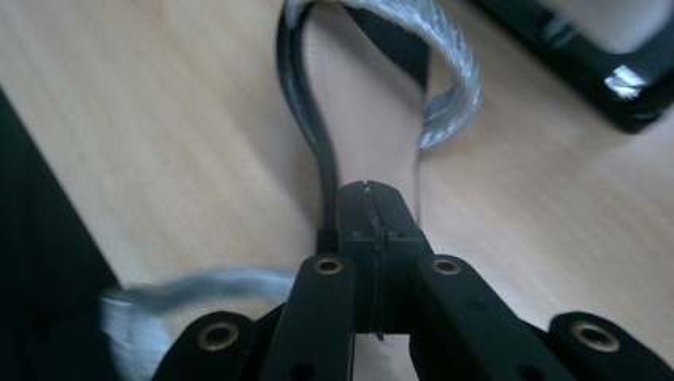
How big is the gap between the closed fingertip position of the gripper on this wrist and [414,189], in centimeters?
7.2

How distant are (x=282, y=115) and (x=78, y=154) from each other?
0.367ft

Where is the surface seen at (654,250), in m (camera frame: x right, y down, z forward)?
(0.165, 0.030, 0.178)

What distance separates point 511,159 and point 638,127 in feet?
0.256

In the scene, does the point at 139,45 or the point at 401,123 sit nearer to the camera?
the point at 401,123

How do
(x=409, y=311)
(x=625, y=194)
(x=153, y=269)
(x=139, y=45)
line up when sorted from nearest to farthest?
(x=409, y=311) → (x=153, y=269) → (x=625, y=194) → (x=139, y=45)

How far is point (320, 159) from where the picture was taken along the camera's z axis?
0.500ft

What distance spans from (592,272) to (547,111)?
0.094 metres

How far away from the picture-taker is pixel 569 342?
0.054 metres

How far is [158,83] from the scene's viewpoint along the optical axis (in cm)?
20.2

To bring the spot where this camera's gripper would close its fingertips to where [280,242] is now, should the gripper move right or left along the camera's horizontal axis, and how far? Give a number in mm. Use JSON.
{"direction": "left", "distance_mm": 37}

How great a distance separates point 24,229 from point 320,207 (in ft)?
0.579

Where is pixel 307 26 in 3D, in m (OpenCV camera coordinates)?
(-0.011, -0.067, 0.138)

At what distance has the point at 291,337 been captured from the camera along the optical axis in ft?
0.178

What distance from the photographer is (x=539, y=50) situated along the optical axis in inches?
8.45

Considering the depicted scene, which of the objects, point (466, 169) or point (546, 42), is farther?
point (546, 42)

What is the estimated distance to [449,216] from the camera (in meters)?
0.180

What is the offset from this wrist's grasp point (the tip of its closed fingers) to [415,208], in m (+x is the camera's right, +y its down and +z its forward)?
(0.032, 0.001, 0.064)

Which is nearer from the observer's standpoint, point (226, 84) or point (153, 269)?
point (153, 269)

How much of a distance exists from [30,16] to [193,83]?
0.117 meters

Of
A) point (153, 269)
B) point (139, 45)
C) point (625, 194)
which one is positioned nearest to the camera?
point (153, 269)

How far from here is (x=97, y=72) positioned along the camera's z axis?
0.204 metres

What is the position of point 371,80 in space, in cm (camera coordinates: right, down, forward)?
(1.7, -5.2, 16.1)

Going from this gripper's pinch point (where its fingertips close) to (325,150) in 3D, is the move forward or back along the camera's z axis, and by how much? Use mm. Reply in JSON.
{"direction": "forward", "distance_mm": 36}

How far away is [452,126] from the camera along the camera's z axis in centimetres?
18.8

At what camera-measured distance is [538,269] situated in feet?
0.565

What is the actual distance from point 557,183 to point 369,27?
132 mm
